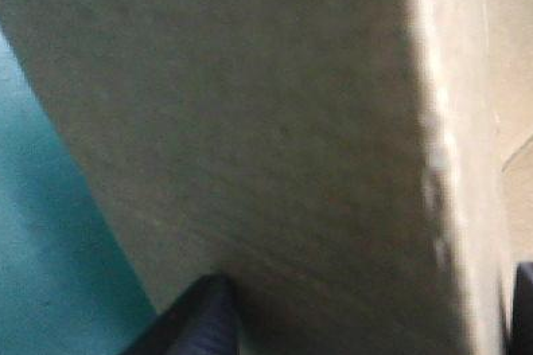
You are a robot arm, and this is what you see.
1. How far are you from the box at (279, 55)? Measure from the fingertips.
6.2 centimeters
